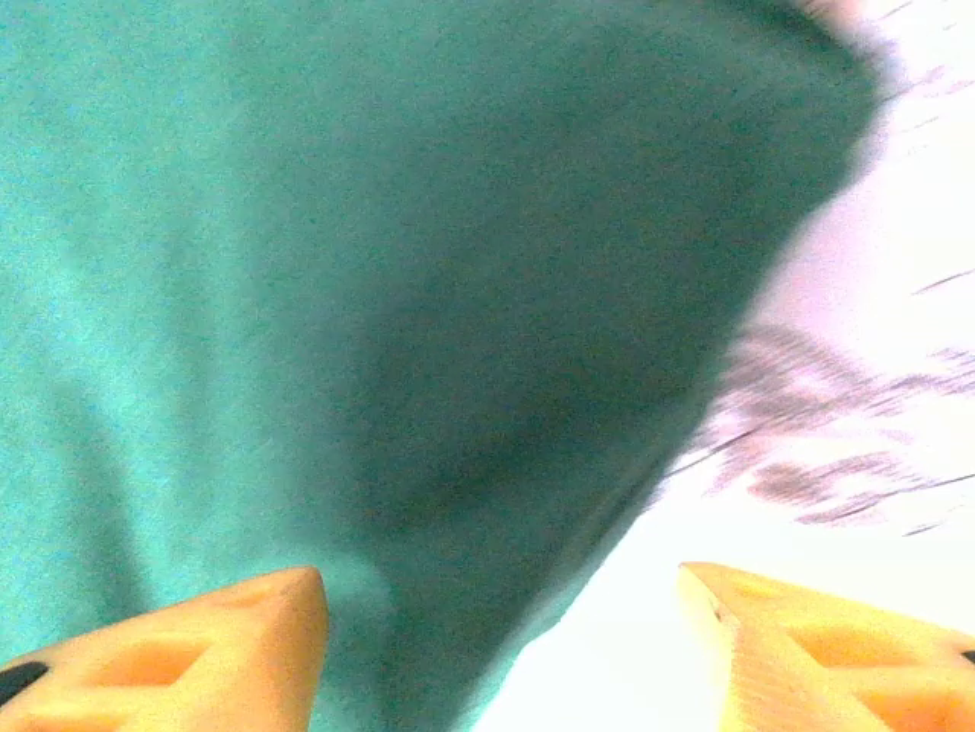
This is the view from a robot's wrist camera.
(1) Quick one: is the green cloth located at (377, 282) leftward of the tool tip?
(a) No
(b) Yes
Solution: (b) Yes
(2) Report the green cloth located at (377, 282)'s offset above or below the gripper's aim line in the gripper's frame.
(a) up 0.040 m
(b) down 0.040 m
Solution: (a) up 0.040 m
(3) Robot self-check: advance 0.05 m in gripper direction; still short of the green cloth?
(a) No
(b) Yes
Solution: (a) No
